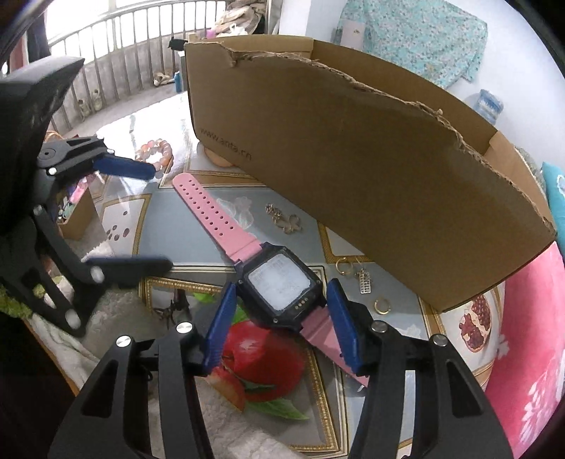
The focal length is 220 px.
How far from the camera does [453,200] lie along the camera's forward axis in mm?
80

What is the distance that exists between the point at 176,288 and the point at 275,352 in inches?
2.90

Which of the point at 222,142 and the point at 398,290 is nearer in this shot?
the point at 398,290

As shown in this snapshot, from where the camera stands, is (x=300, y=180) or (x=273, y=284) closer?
(x=273, y=284)

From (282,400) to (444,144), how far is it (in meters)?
0.151

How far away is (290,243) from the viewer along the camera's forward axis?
15.2 centimetres

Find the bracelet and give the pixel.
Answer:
(157, 151)

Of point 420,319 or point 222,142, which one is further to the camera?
point 222,142

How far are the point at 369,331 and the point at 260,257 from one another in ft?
0.249

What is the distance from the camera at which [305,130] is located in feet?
0.384

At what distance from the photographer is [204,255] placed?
0.459 ft

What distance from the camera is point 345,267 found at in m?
0.145

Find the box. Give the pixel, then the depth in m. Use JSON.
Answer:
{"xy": [371, 148], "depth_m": 0.097}

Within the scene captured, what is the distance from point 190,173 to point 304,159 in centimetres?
11.1

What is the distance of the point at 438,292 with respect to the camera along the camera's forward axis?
11.9 centimetres

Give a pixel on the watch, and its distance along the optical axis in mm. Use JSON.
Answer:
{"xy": [278, 286], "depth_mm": 117}

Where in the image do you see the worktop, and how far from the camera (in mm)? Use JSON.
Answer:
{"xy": [176, 226], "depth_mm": 150}

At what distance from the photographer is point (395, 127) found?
80 millimetres

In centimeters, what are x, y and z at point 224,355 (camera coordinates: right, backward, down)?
(-3.2, -10.7, 6.9)

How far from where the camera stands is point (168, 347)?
62 mm

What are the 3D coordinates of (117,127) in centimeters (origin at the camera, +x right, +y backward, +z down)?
(-25.0, -23.5, -16.3)
